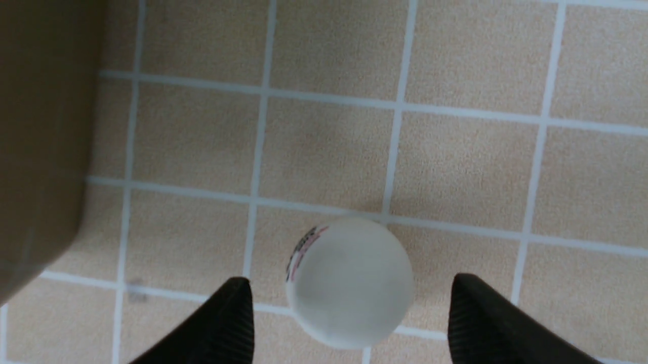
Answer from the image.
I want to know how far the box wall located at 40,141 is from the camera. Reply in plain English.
The distance between the camera and the box wall located at 40,141 comes out to 5 inches.
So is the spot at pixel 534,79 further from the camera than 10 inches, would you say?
No.
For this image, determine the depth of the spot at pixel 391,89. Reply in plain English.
The distance from the camera to the spot at pixel 391,89 is 6 inches.
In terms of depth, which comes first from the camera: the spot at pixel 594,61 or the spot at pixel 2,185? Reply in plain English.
Measured from the camera, the closer of the spot at pixel 594,61 and the spot at pixel 2,185 is the spot at pixel 2,185.
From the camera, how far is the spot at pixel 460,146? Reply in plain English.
The spot at pixel 460,146 has a depth from the camera of 6 inches.
